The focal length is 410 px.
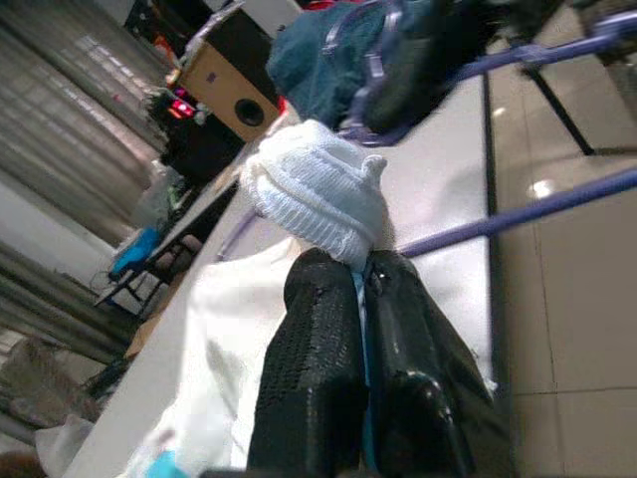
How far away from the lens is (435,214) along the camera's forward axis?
31.0 cm

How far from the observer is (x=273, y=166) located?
0.266ft

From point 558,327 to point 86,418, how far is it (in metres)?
1.234

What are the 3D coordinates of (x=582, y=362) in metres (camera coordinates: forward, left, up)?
(0.813, -0.538, -0.243)

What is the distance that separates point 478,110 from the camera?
0.358 m

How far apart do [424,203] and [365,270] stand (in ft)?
0.852

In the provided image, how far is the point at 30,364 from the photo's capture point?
1186mm

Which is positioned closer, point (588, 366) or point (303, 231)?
point (303, 231)

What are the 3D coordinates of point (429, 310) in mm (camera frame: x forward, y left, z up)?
(70, -19, -12)

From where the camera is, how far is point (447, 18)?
17.4 centimetres

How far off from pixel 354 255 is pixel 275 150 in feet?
0.089

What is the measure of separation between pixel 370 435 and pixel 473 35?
182 mm

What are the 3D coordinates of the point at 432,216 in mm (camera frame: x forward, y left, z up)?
(312, -87, 21)

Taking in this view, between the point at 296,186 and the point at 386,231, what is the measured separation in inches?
0.99

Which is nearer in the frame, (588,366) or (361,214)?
(361,214)

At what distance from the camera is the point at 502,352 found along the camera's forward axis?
0.650 ft

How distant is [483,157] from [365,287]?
269 millimetres

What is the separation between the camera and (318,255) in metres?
0.086

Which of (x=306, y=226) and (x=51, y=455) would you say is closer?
(x=306, y=226)

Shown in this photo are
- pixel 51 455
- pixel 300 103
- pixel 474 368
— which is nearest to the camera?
pixel 474 368

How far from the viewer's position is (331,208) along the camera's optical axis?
0.267 ft

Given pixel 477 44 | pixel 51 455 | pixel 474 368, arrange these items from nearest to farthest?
pixel 474 368
pixel 477 44
pixel 51 455

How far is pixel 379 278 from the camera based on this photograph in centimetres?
8.0
